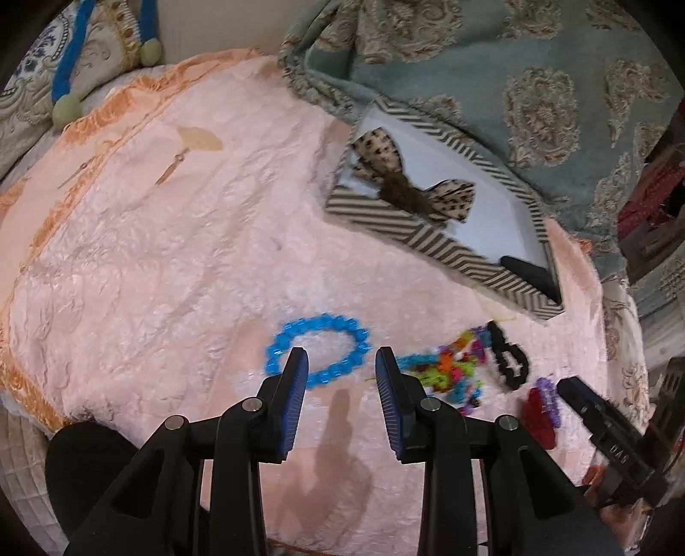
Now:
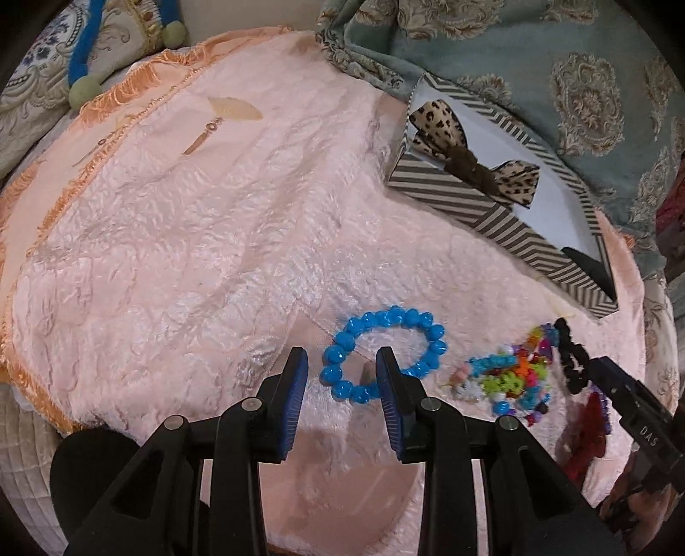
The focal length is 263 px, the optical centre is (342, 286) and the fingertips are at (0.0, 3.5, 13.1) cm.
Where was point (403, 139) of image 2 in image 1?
[338, 171]
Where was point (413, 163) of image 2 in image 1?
[345, 192]
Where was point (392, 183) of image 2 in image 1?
[330, 209]
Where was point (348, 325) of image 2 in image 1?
[285, 329]
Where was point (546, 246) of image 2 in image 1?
[476, 257]
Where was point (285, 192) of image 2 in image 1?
[236, 221]
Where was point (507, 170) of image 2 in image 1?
[442, 189]
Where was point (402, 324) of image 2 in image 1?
[332, 328]
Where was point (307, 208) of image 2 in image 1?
[252, 236]
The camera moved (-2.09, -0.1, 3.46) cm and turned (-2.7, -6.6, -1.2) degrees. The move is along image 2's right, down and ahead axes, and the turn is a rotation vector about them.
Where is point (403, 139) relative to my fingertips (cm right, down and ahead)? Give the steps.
Match in image 1: (338, 171)
Lens distortion: too large to triangulate
Estimated depth ≈ 16.0 cm
Right of the camera ≈ 4.2 cm
Down from the camera ≈ -10.3 cm
Offset = (right, down, depth) − fingertips = (4.2, -10.3, 16.0) − (0.0, 3.5, 13.1) = (4.2, -13.8, 2.9) cm
Between the fingers? no
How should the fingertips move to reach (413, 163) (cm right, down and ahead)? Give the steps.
Match in image 1: (345, 192)
Lens distortion: too large to triangulate
Estimated depth ≈ 15.8 cm
Right of the camera ≈ 4.7 cm
Down from the camera ≈ -8.3 cm
Offset = (right, down, depth) − fingertips = (4.7, -8.3, 15.8) − (0.0, 3.5, 13.1) = (4.7, -11.8, 2.7) cm
Between the fingers? no
